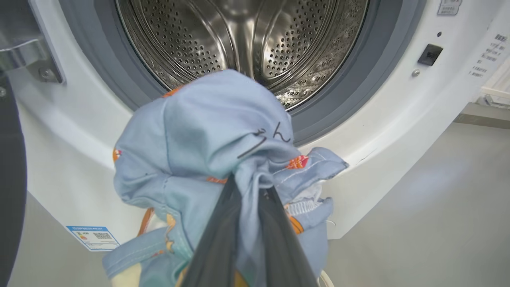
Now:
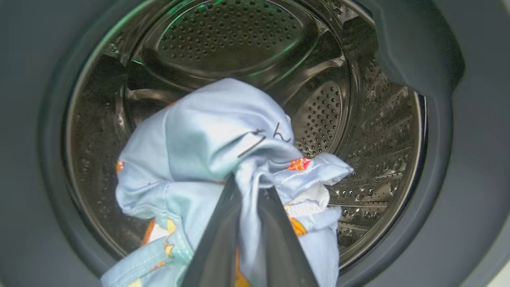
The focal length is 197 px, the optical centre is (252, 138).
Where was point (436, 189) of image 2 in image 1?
[370, 22]
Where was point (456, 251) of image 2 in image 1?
[369, 52]
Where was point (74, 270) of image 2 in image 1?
[121, 37]
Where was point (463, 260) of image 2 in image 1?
[371, 55]
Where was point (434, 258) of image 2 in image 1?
[357, 64]
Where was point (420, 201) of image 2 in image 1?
[360, 37]
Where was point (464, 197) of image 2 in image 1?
[382, 15]
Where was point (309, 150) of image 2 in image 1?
[294, 40]
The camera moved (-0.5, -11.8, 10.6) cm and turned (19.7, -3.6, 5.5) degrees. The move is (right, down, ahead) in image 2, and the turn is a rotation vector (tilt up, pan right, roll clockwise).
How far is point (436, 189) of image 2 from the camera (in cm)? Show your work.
Same point in image 1: (370, 22)
Lens distortion: too large to triangulate
Estimated depth ≈ 16.5 cm
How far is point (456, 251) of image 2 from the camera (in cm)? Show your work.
Same point in image 1: (369, 52)
Lens distortion: too large to triangulate
Estimated depth ≈ 13.5 cm
